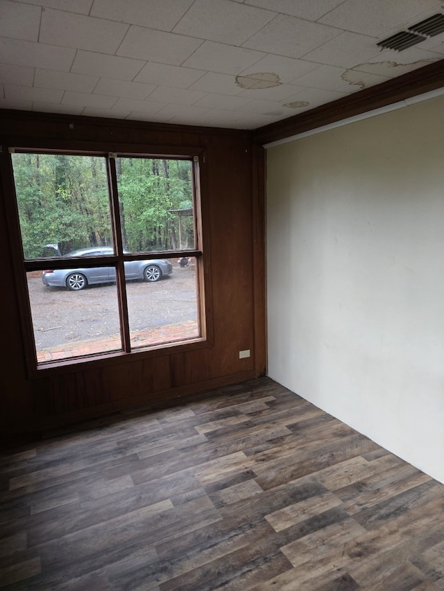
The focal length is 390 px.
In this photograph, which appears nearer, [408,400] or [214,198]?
[408,400]

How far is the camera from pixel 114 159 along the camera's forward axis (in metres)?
3.25

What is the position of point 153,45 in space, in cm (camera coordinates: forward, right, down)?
(181, -32, -117)

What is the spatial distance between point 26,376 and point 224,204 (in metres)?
2.32

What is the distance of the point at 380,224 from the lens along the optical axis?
274 centimetres

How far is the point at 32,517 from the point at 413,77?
3.44 metres

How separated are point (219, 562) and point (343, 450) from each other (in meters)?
1.29

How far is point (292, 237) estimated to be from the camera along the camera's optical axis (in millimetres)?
3609

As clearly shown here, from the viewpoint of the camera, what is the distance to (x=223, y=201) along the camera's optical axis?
373 cm

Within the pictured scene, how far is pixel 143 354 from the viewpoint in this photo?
357 cm

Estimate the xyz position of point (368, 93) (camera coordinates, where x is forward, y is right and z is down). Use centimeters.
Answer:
(255, 97, -134)

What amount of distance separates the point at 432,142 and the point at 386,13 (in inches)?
39.6

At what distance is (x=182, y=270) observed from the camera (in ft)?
12.2

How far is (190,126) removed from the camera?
3.43m

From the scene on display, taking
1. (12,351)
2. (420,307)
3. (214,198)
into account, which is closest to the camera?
(420,307)

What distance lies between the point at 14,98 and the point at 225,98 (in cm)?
139

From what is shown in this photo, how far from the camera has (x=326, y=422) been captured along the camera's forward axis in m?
3.26

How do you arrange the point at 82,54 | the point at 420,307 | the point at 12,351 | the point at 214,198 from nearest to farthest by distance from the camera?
the point at 82,54 < the point at 420,307 < the point at 12,351 < the point at 214,198

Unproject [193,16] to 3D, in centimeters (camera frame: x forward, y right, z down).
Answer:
(155, -11, -112)

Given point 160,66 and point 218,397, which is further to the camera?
point 218,397

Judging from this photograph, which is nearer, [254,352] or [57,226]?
[57,226]

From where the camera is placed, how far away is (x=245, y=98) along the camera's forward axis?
266 cm

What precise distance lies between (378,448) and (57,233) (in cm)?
300
